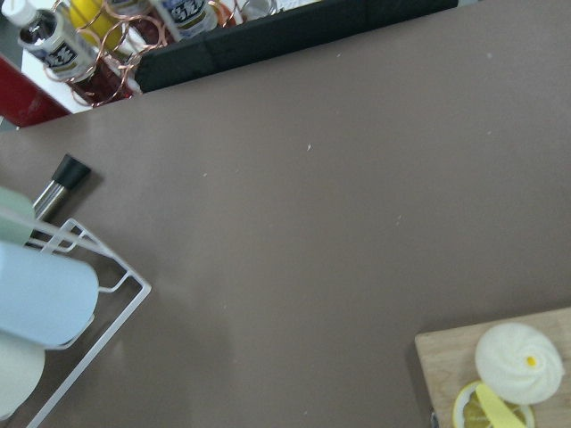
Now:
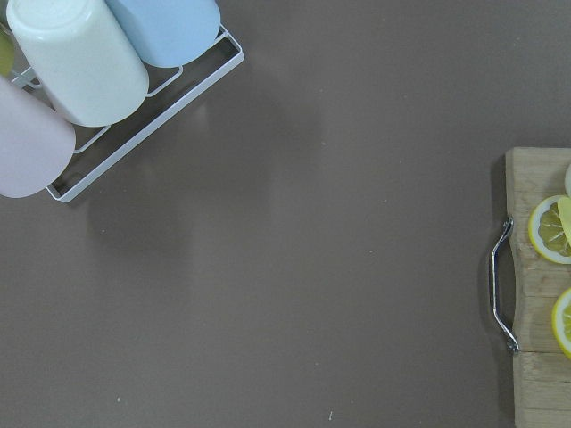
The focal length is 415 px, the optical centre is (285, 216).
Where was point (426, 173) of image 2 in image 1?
[340, 374]
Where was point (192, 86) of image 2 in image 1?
[108, 324]
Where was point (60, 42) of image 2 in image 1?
out of view
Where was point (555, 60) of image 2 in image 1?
[442, 228]
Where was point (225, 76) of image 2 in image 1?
[136, 308]
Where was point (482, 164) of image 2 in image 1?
[395, 354]
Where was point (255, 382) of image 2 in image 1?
out of view
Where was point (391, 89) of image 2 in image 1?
[290, 291]
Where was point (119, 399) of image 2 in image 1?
out of view
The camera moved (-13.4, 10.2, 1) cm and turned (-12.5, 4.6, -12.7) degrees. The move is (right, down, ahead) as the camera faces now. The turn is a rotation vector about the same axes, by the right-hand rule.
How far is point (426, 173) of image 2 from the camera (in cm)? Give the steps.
In image 1: (340, 374)
Lens distortion: small
Corrected for the turn = (340, 374) rotated by (12.5, -4.6, 12.7) degrees = (280, 281)
Disparity in x = 280 - 426 = -146 px
Pixels from centre = 280 - 285 = -5 px
Depth = (focal length · move right - pixels from centre · move ahead) / disparity = (415 · (-13.4) - (-5) · 1) / (-146) = (-5561 - (-5)) / (-146) = -5556 / (-146) = 38.1 cm
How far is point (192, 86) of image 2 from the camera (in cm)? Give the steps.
In image 1: (108, 324)
Lens distortion: small
Corrected for the turn = (108, 324) rotated by (12.5, -4.6, 12.7) degrees = (62, 189)
Disparity in x = 62 - 192 = -130 px
Pixels from centre = 62 - 285 = -223 px
Depth = (focal length · move right - pixels from centre · move ahead) / disparity = (415 · (-13.4) - (-223) · 1) / (-130) = (-5561 - (-223)) / (-130) = -5338 / (-130) = 41.1 cm
